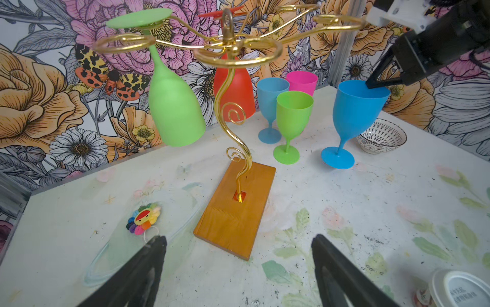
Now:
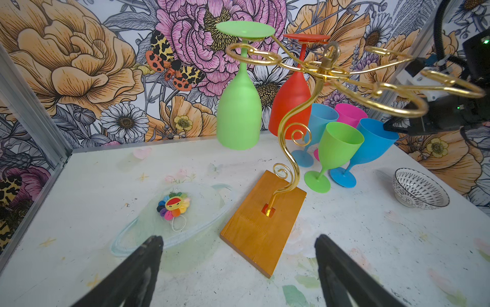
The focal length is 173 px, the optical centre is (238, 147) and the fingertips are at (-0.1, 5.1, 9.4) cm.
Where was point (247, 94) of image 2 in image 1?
[171, 86]
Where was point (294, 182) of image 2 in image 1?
[248, 161]
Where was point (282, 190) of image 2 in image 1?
[242, 173]
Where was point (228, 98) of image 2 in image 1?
[154, 96]
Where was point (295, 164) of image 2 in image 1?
[242, 144]
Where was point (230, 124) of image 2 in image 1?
[165, 122]
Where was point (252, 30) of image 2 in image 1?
[148, 18]
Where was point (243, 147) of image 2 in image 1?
[188, 142]
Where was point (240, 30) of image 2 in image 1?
[137, 20]
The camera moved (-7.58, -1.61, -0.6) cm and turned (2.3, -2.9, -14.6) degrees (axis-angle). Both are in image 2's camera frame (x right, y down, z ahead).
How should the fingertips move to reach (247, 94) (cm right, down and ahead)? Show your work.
Same point in image 1: (171, 86)
Lens distortion: small
Without the rotation = (171, 86) rotated by (-2.3, 2.9, 14.6) degrees = (198, 81)
Shift in x = 198 - 247 = -49 px
Pixels from centre = 198 - 238 = -40 px
Depth = (focal length * move right - pixels from centre * move ahead) / shift = (173 * (-7.58) - (-40) * (-0.6)) / (-49) = (-1311.34 - 24) / (-49) = -1335.34 / (-49) = 27.3 cm
Right of the camera ~ 1.3 cm
Down from the camera ~ -7.9 cm
From the fingertips = (right, down, depth) - fingertips = (1.3, -7.9, 27.3) - (-0.1, 5.1, 9.4) = (1.4, -13.0, 17.9) cm
Between the fingers? no
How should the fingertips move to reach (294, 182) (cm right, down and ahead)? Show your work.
Same point in image 1: (248, 161)
Lens distortion: small
Without the rotation = (248, 161) rotated by (-2.3, 2.9, 14.6) degrees = (252, 171)
Shift in x = 252 - 294 = -42 px
Pixels from centre = 252 - 238 = 14 px
Depth = (focal length * move right - pixels from centre * move ahead) / shift = (173 * (-7.58) - 14 * (-0.6)) / (-42) = (-1311.34 - (-8.4)) / (-42) = -1302.94 / (-42) = 31.0 cm
Right of the camera ~ 10.0 cm
Down from the camera ~ 5.7 cm
From the fingertips = (right, down, depth) - fingertips = (10.0, 5.7, 31.0) - (-0.1, 5.1, 9.4) = (10.1, 0.6, 21.6) cm
Between the fingers? no
